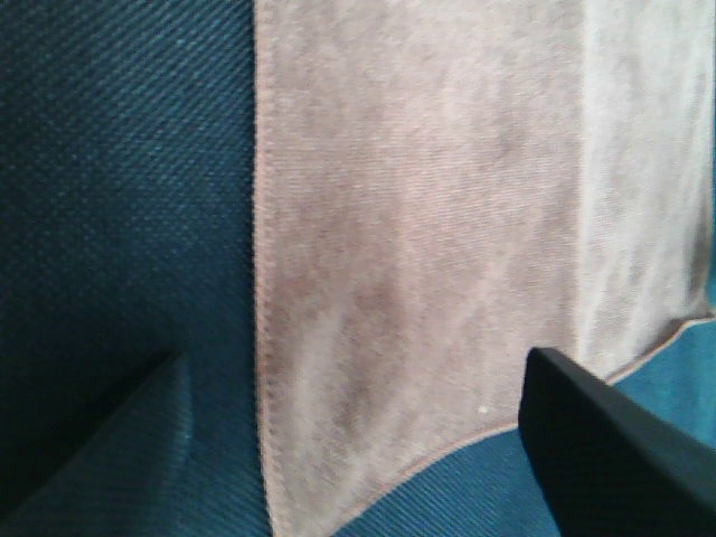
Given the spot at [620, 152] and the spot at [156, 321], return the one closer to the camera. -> the spot at [156, 321]
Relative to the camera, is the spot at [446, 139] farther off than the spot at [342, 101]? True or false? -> true
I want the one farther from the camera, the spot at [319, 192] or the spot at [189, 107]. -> the spot at [319, 192]
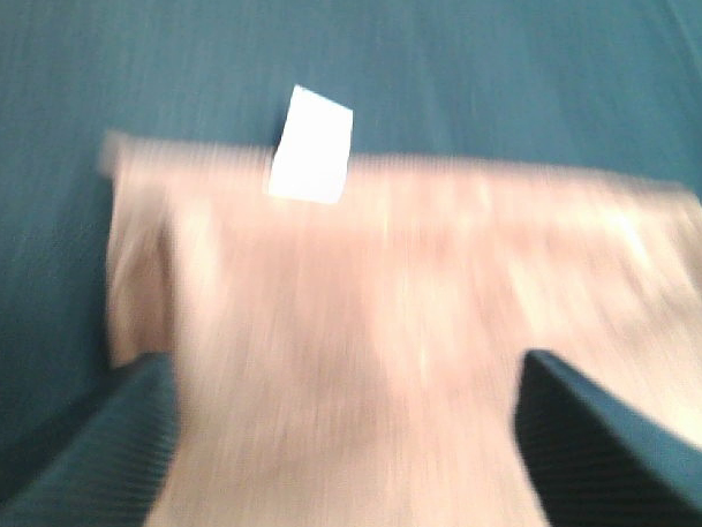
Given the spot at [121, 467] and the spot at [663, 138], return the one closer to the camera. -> the spot at [121, 467]
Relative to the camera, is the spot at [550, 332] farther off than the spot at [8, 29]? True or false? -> true
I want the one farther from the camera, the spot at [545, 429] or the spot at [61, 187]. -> the spot at [61, 187]
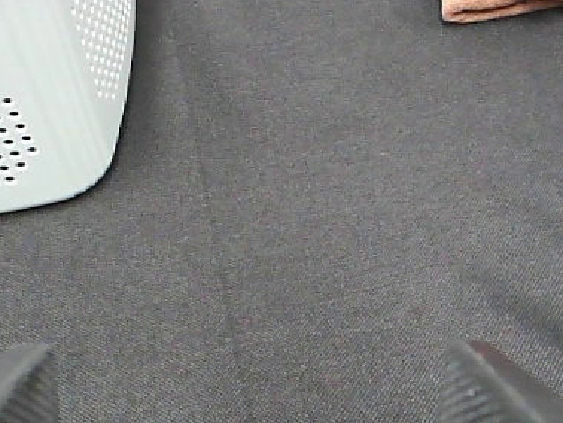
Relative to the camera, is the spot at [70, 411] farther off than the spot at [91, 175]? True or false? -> false
